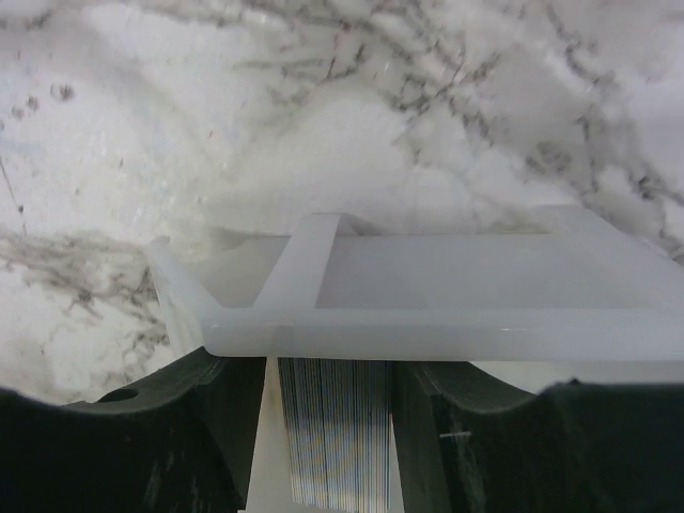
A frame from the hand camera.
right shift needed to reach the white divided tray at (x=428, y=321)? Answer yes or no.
Yes.
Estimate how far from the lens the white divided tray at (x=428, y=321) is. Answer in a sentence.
From where the picture was taken, the white divided tray at (x=428, y=321) is about 9.2 cm away.
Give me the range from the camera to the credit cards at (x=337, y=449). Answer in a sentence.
The camera sees the credit cards at (x=337, y=449) at a depth of 13.0 cm.
